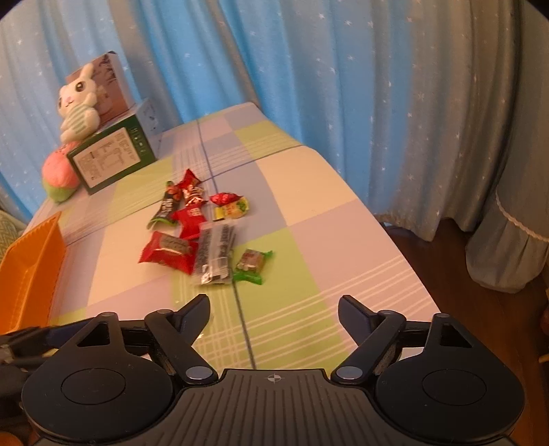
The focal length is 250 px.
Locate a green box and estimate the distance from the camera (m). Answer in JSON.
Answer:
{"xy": [112, 159], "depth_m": 0.486}

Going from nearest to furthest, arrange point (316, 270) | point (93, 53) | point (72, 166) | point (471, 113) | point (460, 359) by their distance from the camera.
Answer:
point (460, 359), point (316, 270), point (72, 166), point (93, 53), point (471, 113)

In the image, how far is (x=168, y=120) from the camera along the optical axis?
0.71 metres

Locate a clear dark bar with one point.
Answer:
(216, 254)

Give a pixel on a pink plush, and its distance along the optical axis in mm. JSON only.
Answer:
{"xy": [58, 178], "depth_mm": 477}

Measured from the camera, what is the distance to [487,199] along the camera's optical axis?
879 mm

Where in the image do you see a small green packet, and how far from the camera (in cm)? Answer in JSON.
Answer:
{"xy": [252, 266], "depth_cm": 25.7}

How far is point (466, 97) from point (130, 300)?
1.05 m

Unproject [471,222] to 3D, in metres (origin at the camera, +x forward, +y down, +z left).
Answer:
(1.027, -0.076, -1.016)

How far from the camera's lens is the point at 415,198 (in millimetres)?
1021

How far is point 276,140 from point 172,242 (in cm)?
29.2

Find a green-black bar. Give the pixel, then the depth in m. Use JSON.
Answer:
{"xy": [165, 211], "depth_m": 0.361}

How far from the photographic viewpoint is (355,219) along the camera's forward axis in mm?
288

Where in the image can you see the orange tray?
(31, 271)

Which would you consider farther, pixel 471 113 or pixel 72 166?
pixel 471 113

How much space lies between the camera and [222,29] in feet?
1.71

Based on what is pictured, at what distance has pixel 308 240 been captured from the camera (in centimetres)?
28.4

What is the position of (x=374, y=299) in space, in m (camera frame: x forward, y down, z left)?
(0.219, 0.057, -0.092)

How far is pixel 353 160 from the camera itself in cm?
93.1

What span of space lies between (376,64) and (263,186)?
2.220ft

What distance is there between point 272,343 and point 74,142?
725 mm

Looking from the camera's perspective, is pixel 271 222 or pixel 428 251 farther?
pixel 428 251

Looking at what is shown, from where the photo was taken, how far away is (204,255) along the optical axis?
271 mm
